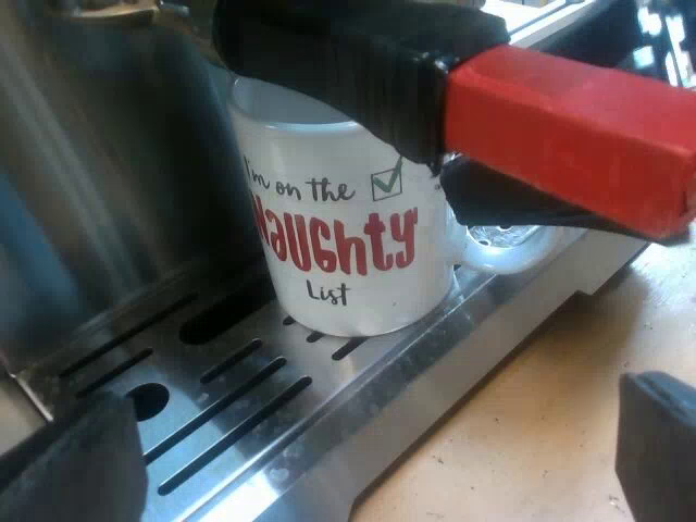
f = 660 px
Question: Report the depth value at the espresso machine seen at (x=109, y=163). (in metres) Round it. Tell me briefly.
Answer: I'd say 0.26 metres.

Question: What is the depth value of the holder handle seen at (x=566, y=131)? (in metres) Round it. Tell me briefly.
Answer: Maybe 0.11 metres.

Question: What depth does the camera see the mug seen at (x=348, y=234) at? (in metres) Round it. Tell me briefly.
Answer: 0.23 metres, roughly.

Question: How far does the spot at (x=363, y=71) lie from the point of view of this shot? (in metres) Round it. Tell me briefly.
Answer: Close to 0.13 metres.

Question: How far away does the spot at (x=655, y=172) sit from the point where this was shot? (in metres) Round it. Tell me briefly.
Answer: 0.10 metres from the camera.

Question: Please determine how far apart the espresso machine seen at (x=109, y=163) and the mug seen at (x=348, y=234) are. (in metres) Round it. Tell me briefly.
Answer: Close to 0.10 metres.

Question: From the camera's point of view, which is nearer: the spot at (x=485, y=88) or the spot at (x=541, y=334)? Tell me briefly.
Answer: That's the spot at (x=485, y=88).

